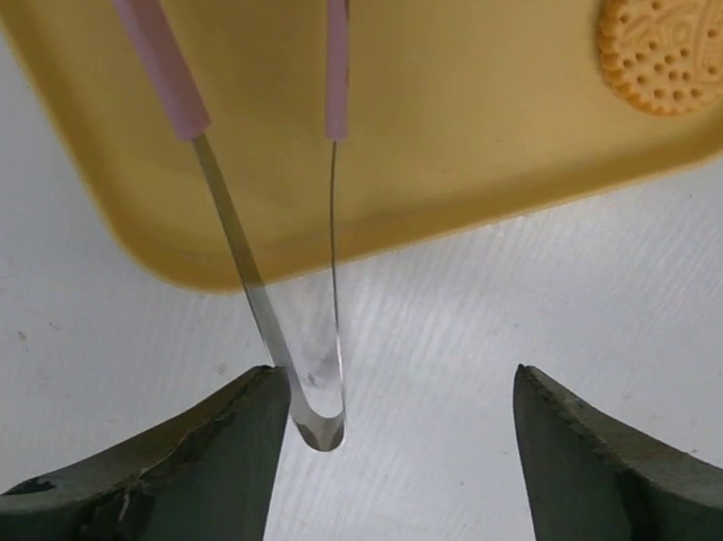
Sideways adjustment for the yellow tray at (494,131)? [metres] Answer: 0.031 m right
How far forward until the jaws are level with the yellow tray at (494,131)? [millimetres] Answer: Roughly 83 mm
